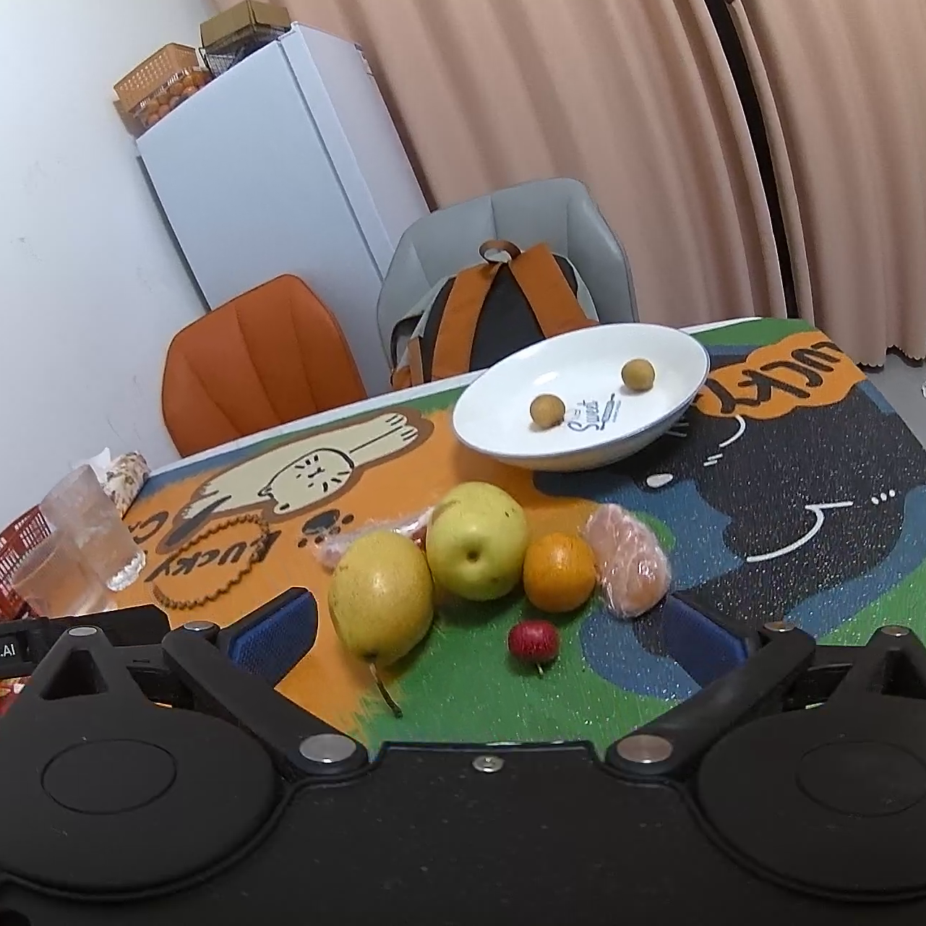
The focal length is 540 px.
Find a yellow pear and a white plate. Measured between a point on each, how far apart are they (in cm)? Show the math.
Yellow pear: at (380, 594), depth: about 26.4 cm
White plate: at (679, 363), depth: about 40.6 cm
Difference across the image: about 25.3 cm
Depth difference = 40.6 - 26.4 = 14.2 cm
Straight-line distance = sqrt(difference across the image^2 + depth difference^2) = sqrt(25.3^2 + 14.2^2) = 29.0 cm
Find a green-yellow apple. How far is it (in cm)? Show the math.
Location: (478, 540)
Edges: (463, 599), (488, 483)
Size in pixels = sqrt((488 - 463)^2 + (599 - 483)^2) = 119 px
Physical size: about 6.4 cm
Depth = focal length * physical size / size in pixels = 540 * 6.4 / 119 = 29.0 cm
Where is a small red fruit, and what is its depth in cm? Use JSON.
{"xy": [532, 641], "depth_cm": 24.4}
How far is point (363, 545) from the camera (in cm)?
28.7
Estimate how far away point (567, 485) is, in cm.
36.9
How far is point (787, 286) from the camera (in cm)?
141.9
